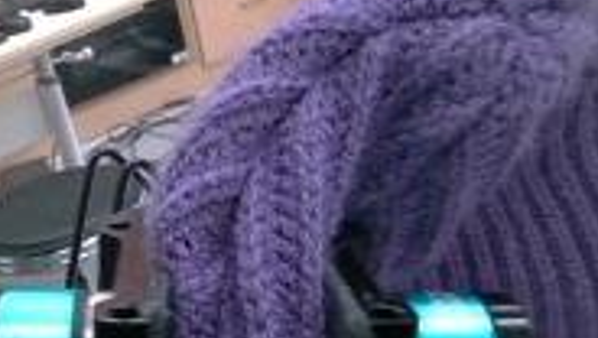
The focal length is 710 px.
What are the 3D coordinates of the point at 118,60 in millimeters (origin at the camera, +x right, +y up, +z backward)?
(-725, 439, -2799)

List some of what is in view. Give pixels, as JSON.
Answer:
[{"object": "hat", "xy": [440, 138]}]

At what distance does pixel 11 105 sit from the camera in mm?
1865

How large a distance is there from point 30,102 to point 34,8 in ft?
1.072

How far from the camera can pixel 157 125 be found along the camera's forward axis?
275.0cm

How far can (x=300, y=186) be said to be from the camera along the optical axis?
8.4 cm

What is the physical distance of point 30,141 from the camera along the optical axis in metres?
1.952

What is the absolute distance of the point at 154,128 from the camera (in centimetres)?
273.5

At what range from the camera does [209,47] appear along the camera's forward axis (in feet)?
9.752

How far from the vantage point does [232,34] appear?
3.036 m

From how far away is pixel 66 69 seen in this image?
8.693 feet

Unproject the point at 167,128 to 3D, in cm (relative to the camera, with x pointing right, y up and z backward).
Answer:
(-51.2, 15.8, -271.3)
